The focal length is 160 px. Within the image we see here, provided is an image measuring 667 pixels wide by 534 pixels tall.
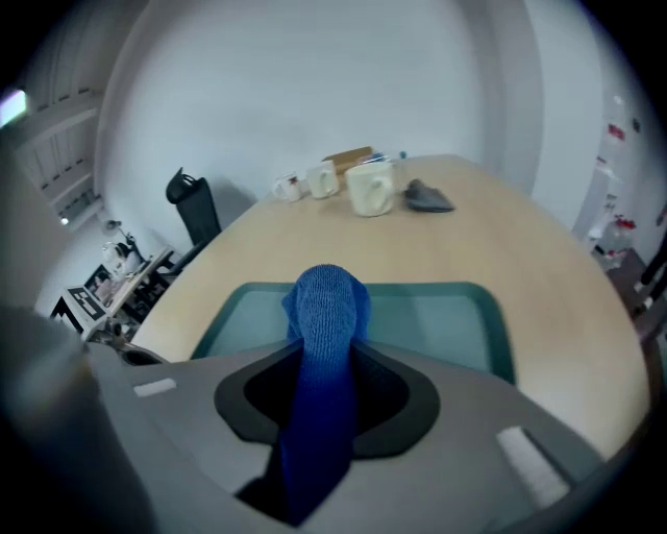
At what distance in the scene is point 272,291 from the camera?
0.217 metres

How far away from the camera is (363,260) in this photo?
8.53 inches

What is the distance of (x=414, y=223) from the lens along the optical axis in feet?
0.803

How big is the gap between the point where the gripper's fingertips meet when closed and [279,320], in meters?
0.092

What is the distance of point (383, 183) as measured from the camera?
24.6 centimetres

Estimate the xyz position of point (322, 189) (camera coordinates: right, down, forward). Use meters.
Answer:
(-0.030, -0.213, 0.434)

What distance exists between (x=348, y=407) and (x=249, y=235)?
45.0 centimetres

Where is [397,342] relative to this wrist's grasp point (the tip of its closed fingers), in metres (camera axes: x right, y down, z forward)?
(0.066, 0.020, 0.021)

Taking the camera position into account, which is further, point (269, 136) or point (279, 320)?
point (269, 136)

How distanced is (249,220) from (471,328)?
0.630 metres

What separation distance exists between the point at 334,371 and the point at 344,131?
859 millimetres

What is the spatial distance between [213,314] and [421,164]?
0.767m

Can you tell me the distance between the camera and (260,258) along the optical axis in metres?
0.303

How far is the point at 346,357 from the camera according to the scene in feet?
0.299

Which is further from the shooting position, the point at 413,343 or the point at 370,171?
the point at 370,171

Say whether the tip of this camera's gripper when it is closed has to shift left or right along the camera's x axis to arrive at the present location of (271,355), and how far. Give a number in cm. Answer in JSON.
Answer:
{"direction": "left", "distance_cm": 2.6}

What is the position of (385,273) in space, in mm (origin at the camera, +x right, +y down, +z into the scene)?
(65, 15, 188)

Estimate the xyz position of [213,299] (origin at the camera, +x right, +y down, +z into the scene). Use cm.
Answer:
(-22.2, 7.0, 24.5)

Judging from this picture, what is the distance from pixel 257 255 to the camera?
0.314 m

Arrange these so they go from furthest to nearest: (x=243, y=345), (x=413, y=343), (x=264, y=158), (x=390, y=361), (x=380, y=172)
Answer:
(x=264, y=158)
(x=380, y=172)
(x=243, y=345)
(x=413, y=343)
(x=390, y=361)

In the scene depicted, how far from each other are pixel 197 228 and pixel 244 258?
0.899 meters

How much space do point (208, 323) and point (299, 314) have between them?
0.212 m

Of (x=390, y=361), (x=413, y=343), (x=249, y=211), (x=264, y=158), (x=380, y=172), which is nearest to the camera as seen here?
(x=390, y=361)

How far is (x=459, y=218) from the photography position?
22.2cm

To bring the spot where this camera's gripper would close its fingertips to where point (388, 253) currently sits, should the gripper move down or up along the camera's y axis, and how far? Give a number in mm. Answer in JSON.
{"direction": "up", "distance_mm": 64}

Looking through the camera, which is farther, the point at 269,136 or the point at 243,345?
the point at 269,136

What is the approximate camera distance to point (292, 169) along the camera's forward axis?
778 millimetres
